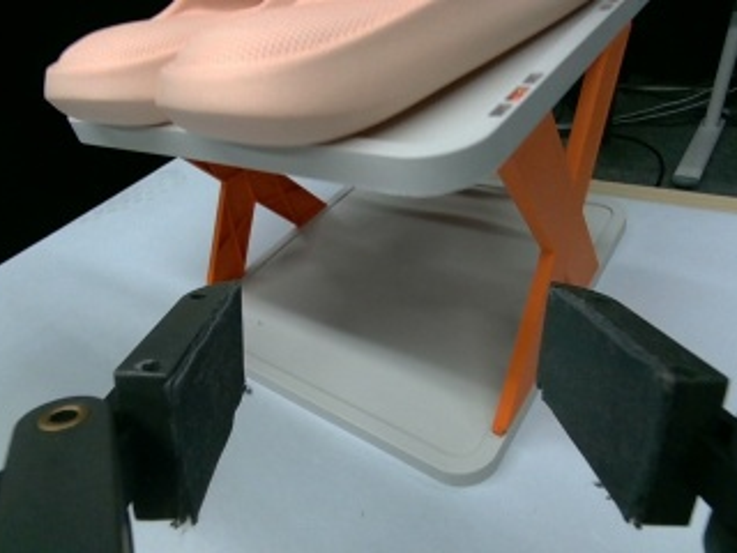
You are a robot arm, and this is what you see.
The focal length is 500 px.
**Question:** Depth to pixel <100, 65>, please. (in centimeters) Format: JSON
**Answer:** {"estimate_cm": 19.0}

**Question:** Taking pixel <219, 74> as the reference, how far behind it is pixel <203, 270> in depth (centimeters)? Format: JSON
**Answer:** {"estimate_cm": 29.5}

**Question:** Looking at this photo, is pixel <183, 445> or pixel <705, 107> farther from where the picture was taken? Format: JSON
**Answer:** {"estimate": "pixel <705, 107>"}

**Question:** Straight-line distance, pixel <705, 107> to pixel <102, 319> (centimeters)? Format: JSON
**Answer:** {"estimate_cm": 212.0}

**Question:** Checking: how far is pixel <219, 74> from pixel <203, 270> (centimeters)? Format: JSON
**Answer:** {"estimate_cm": 31.7}

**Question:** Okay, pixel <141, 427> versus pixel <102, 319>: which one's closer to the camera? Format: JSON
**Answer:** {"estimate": "pixel <141, 427>"}

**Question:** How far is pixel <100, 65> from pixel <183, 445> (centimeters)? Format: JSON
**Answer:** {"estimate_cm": 18.0}

